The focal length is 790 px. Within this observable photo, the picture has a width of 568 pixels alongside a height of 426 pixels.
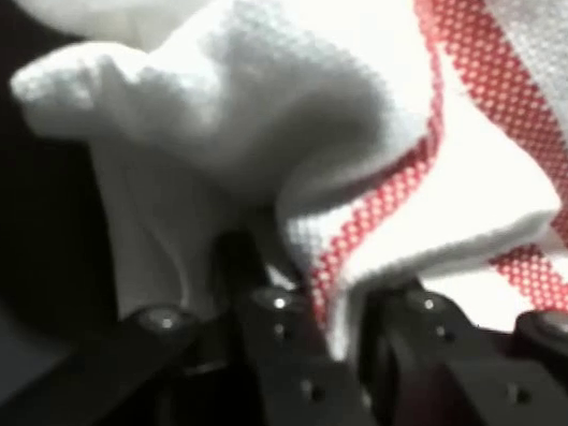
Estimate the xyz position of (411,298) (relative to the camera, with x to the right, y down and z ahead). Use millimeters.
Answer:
(21, 14, 136)

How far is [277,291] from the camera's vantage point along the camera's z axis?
0.433ft

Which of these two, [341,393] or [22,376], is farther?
[22,376]

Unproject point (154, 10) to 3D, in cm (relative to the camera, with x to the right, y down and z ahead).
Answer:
(-2.3, -3.6, 13.6)

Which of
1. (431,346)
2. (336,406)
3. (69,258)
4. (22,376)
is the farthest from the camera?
(69,258)

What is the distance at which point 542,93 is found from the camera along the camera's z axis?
15.8cm

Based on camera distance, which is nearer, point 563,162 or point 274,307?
point 274,307

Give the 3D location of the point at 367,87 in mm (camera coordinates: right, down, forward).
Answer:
(13, -20, 131)

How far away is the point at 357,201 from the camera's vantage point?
0.139 meters

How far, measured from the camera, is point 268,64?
0.130 m

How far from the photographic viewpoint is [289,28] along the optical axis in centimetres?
12.8

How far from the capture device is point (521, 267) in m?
0.163

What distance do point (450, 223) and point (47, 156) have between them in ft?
0.271

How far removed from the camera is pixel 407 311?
133 mm

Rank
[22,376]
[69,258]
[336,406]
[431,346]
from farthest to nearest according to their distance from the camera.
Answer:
[69,258] > [22,376] > [431,346] > [336,406]

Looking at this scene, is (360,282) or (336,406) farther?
(360,282)

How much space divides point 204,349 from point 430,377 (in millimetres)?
32

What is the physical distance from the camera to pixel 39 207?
0.165 meters

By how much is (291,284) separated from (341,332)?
0.040ft

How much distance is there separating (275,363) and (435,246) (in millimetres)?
44

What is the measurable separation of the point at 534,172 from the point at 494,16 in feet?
0.098

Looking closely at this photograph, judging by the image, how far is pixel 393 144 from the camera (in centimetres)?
13.7

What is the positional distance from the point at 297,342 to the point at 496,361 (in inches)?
1.05
